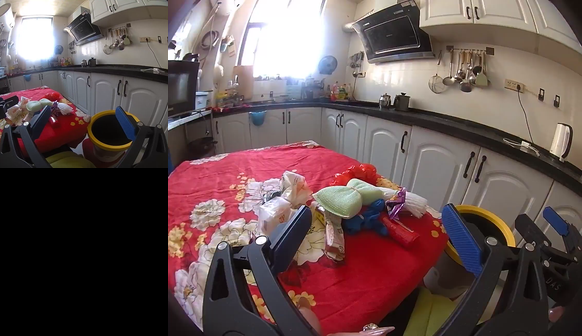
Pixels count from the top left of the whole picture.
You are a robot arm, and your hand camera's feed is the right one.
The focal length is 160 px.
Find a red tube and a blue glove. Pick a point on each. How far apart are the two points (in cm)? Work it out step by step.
Red tube: pixel (401, 232), depth ≈ 25.5 cm
Blue glove: pixel (367, 219), depth ≈ 26.9 cm
Offset across the image ≈ 6.2 cm
Depth offset = 26.9 − 25.5 = 1.4 cm
Total distance = √(offset across the image² + depth offset²) = √(6.2² + 1.4²) = 6.4 cm
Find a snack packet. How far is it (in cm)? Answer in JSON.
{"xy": [333, 238], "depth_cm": 22.1}
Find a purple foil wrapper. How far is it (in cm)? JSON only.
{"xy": [397, 204], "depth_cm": 29.3}
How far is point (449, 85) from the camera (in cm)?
109.6
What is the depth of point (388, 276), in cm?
19.2
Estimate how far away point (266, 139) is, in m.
1.338
